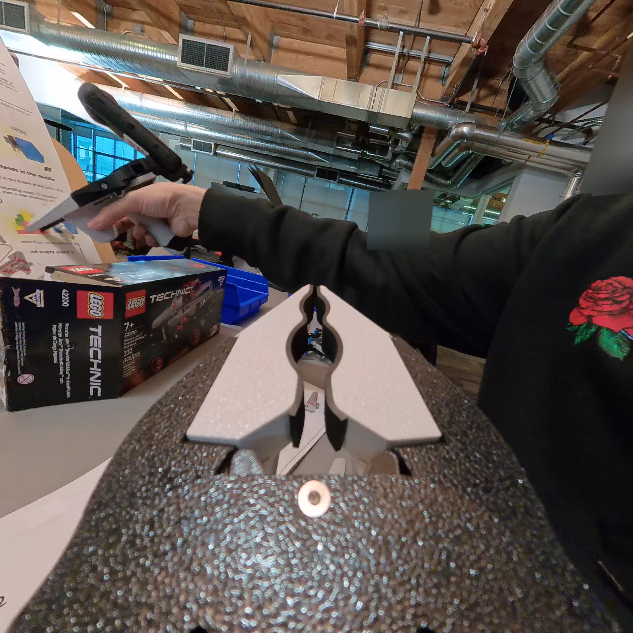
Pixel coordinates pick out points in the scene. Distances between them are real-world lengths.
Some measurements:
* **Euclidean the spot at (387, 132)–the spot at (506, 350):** 4.26 metres
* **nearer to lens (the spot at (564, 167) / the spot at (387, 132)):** the spot at (564, 167)
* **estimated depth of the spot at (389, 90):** 3.11 metres
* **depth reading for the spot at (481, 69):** 3.05 metres
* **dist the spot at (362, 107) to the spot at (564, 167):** 2.44 metres
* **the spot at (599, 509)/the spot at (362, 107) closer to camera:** the spot at (599, 509)
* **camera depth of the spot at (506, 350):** 0.30 metres
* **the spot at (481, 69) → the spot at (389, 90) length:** 1.05 metres
